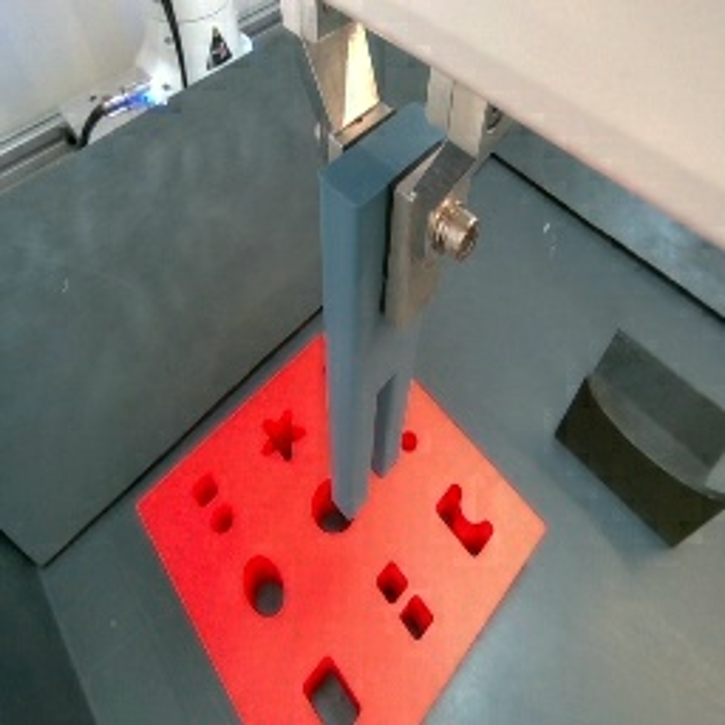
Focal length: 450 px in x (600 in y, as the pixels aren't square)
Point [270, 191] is 10.5 centimetres above the tabletop.
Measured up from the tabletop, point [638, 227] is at 2.4 centimetres.
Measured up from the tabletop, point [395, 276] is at 29.0 centimetres.
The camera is 38.3 centimetres above the tabletop.
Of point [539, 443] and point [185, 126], point [185, 126] is higher.
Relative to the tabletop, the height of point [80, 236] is 15.4 centimetres.
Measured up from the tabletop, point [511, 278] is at 0.0 centimetres.
